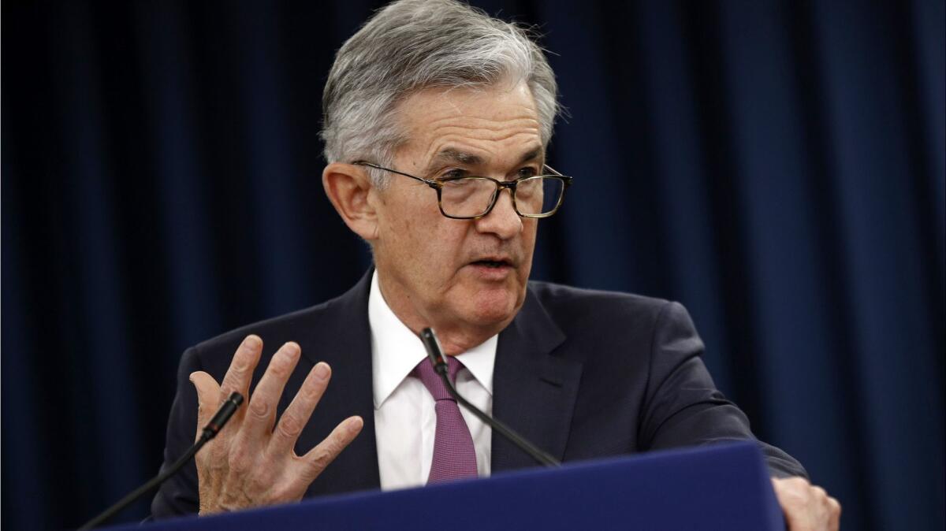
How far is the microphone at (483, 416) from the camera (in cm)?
539.6
